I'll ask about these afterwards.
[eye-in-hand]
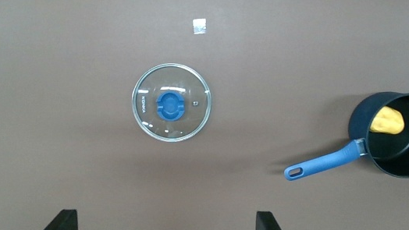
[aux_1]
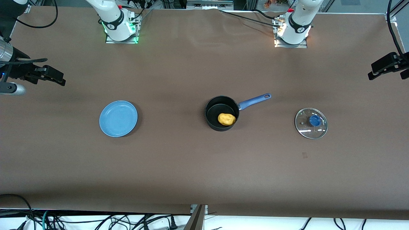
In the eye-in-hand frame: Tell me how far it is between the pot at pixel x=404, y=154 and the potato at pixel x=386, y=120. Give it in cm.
10.8
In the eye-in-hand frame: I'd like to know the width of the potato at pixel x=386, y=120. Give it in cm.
6.6
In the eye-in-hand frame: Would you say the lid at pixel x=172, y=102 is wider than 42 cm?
No.
